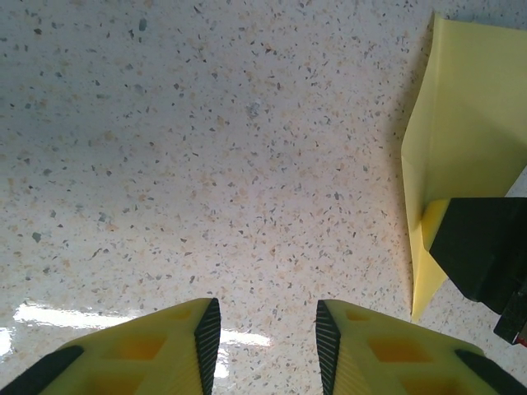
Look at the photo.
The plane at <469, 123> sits 8.7 in from the gripper's fingertips.
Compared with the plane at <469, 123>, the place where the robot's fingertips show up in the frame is lower.
